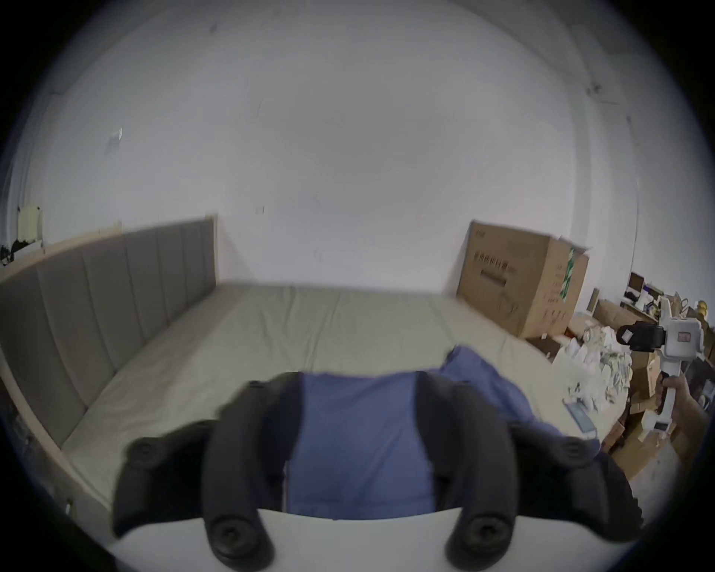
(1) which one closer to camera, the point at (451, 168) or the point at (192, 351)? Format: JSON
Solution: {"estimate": "point at (192, 351)"}
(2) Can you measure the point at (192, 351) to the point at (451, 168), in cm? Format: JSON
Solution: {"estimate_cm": 151.3}
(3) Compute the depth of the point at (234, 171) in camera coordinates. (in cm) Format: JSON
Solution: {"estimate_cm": 89.7}
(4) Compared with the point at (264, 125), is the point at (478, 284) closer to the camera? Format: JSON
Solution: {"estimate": false}
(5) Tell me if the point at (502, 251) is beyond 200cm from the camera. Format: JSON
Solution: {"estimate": false}
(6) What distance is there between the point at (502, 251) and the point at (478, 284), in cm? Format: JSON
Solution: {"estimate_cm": 25.6}
